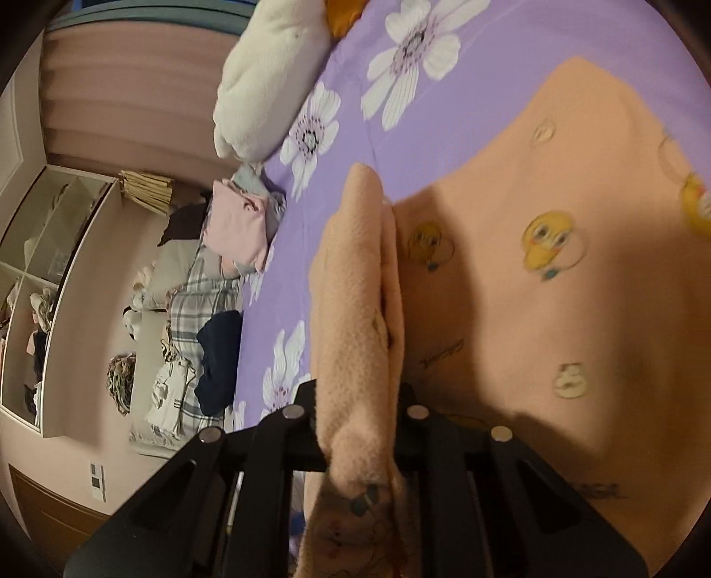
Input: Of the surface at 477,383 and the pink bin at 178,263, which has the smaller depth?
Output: I don't see the pink bin anywhere in the frame.
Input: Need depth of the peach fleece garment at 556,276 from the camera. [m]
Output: 0.076 m.
